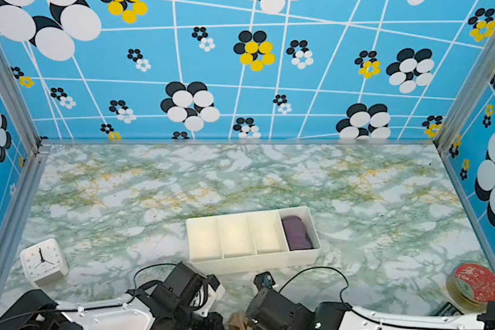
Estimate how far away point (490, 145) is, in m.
1.067
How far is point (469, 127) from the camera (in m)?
1.147
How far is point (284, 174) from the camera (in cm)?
116.1
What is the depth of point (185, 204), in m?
1.088
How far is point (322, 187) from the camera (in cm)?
112.1
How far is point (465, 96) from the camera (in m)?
1.108
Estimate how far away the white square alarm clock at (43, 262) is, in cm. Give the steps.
True size: about 9.6 cm
Edge pixels: (22, 271), (64, 254)
Apparent size = sqrt((64 - 22)^2 + (271 - 254)^2) = 45 px
Focal length: about 430 px
Distance from the camera = focal length * true size / apparent size = 430 * 9.6 / 45 = 91.7 cm
